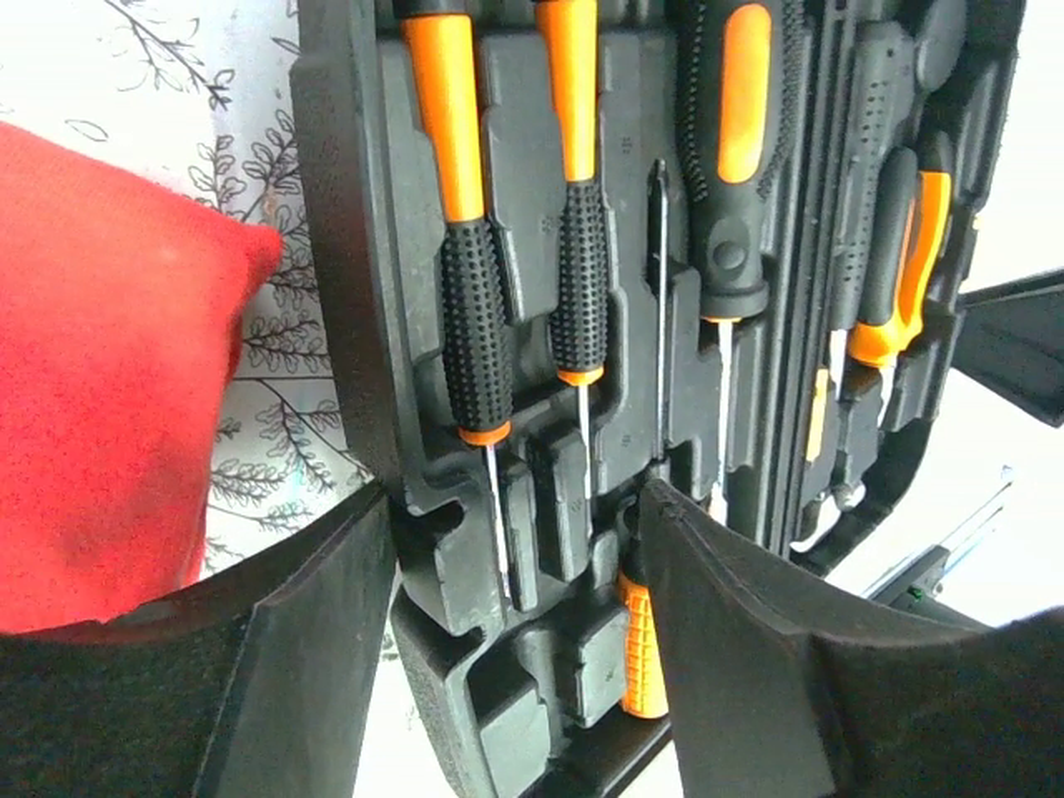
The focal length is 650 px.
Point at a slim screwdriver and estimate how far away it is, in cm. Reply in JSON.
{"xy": [438, 25], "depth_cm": 9.3}
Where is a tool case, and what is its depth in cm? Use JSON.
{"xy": [519, 674], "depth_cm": 16.4}
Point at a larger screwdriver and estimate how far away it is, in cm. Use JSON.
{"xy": [729, 83], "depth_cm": 13.2}
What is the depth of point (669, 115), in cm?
13.7
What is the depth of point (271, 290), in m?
0.129
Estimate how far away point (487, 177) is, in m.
0.107
